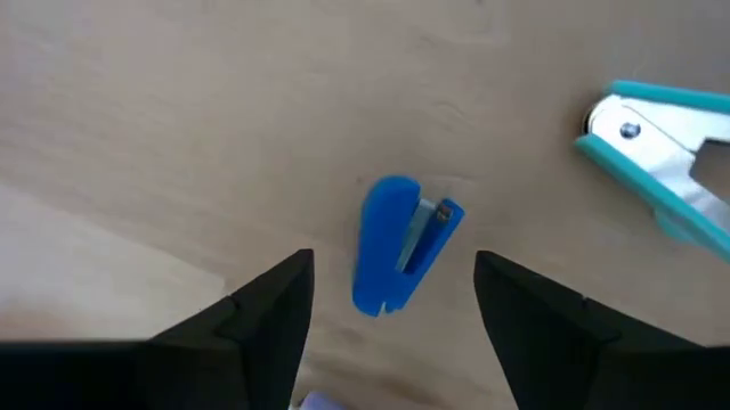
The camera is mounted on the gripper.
(1) Does dragging the teal stapler remover rightward take it away from the middle of the image?
A: no B: yes
Solution: B
(2) Suppose the teal stapler remover moved straight down the image without any sideways drift. Would it end up in the left half of the frame?
A: no B: yes
Solution: A
